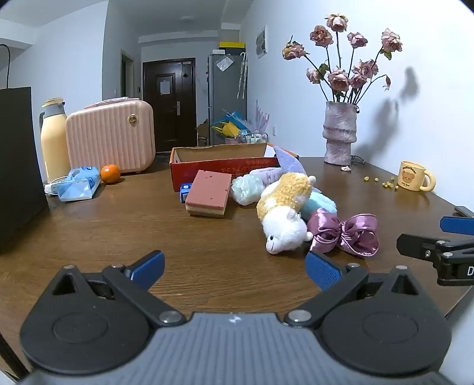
Which way the yellow-and-white plush toy moves to reach the pink sponge block near (x=206, y=199), left or right in the image: left.
If the robot picked up the pink suitcase near (x=112, y=131), it would carry it to the red cardboard box near (x=236, y=159) by moving it to the right in the frame.
Camera depth of the yellow-and-white plush toy relative to the red cardboard box near (x=236, y=159): closer.
toward the pink sponge block near (x=206, y=199), the camera-relative depth direction for the pink suitcase near (x=112, y=131): closer
For the pink sponge block near (x=206, y=199) versus the pink suitcase near (x=112, y=131) in the camera frame, the vertical direction is down.
The vertical direction in the picture that takes the pink suitcase near (x=112, y=131) to the yellow-and-white plush toy is down.
